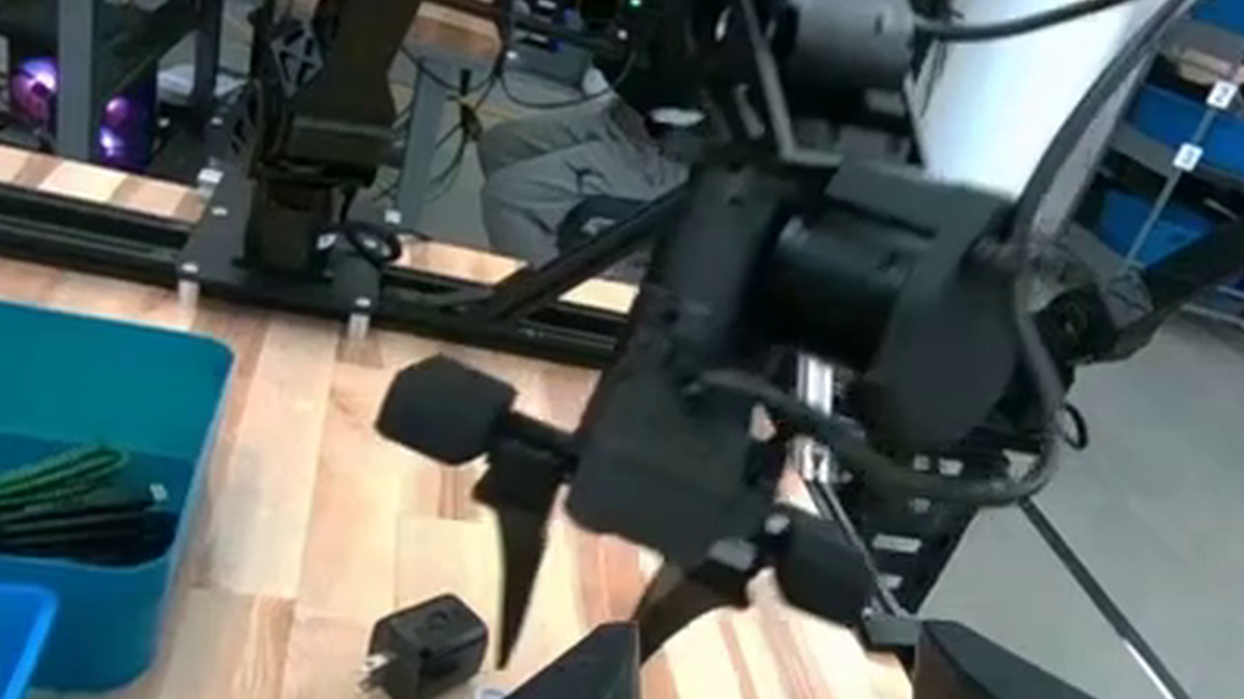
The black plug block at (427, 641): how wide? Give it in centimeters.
5.2 cm.

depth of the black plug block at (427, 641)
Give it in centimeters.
42.2 cm.

